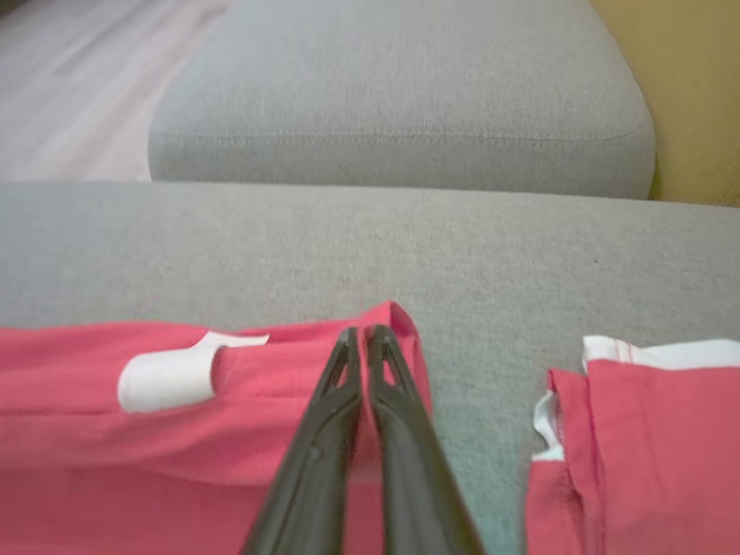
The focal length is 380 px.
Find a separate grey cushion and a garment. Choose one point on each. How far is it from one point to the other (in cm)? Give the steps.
Separate grey cushion: at (400, 93), depth ≈ 36.5 cm
Garment: at (694, 463), depth ≈ 11.6 cm
Offset in the image plane ≈ 26.5 cm
Depth offset = 36.5 - 11.6 = 24.9 cm
Straight-line distance = sqrt(offset in the image plane^2 + depth offset^2) = sqrt(26.5^2 + 24.9^2) = 36.4 cm
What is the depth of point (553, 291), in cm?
19.4
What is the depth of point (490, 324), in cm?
18.2
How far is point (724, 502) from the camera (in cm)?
10.8
